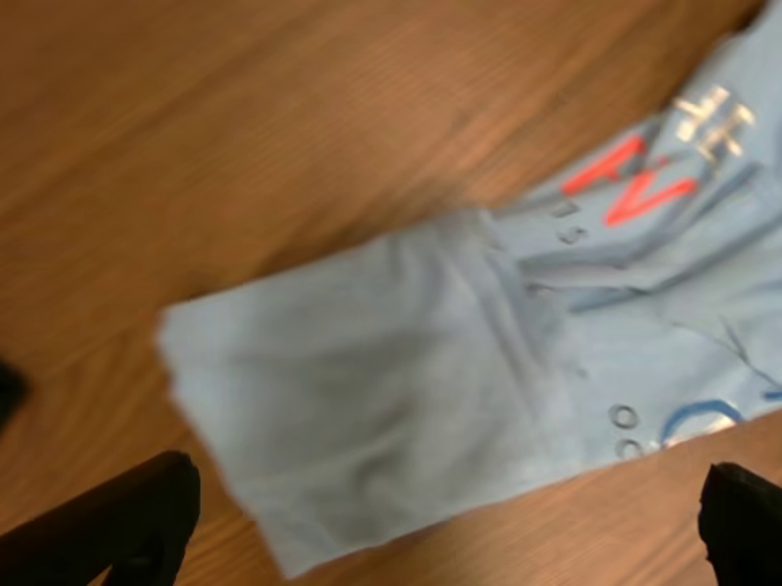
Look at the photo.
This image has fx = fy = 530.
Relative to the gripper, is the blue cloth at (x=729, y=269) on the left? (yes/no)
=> no
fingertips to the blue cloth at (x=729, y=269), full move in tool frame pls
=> right by 15.7 cm, down by 4.7 cm and forward by 20.5 cm
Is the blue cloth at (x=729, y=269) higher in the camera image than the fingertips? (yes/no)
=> yes
